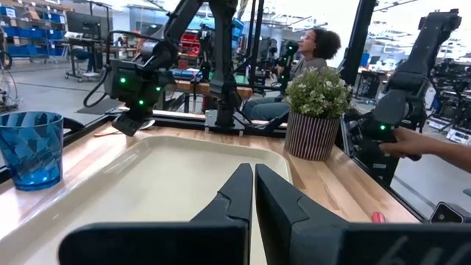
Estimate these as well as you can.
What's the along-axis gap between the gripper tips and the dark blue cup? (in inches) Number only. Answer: 9.3
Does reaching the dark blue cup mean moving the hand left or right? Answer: left
